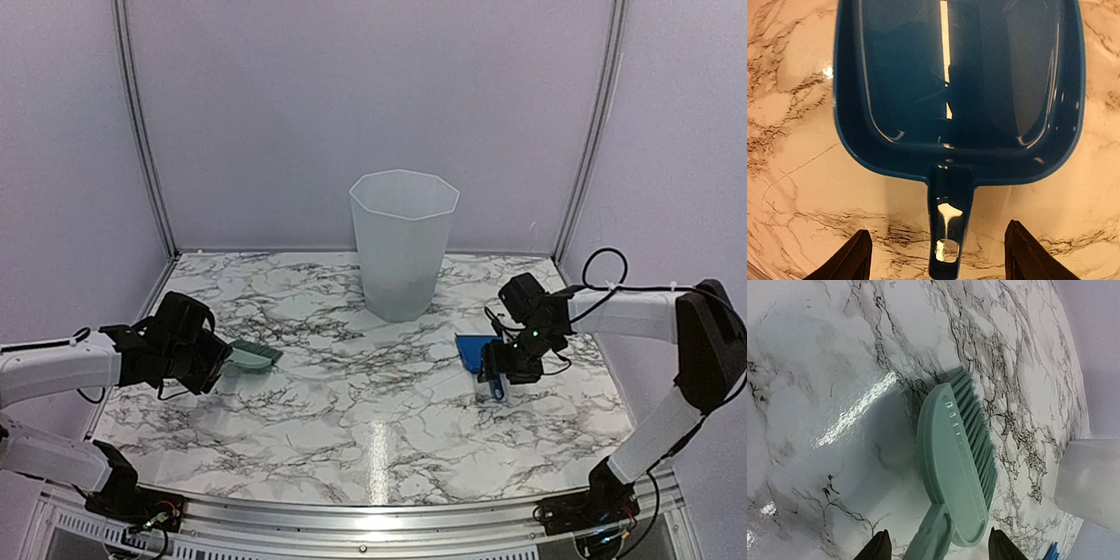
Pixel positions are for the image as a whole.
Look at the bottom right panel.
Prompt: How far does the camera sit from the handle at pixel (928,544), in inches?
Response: I'd say 3.6 inches.

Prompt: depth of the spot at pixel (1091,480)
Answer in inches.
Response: That's 11.8 inches.

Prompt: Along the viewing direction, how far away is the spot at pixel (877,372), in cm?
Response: I'd say 14.3 centimeters.

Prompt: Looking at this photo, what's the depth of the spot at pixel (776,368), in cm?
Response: The depth is 10.3 centimeters.

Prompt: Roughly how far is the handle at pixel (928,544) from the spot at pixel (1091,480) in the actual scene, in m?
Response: I'd say 0.351 meters.

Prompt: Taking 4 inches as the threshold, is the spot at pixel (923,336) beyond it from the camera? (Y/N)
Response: Y.

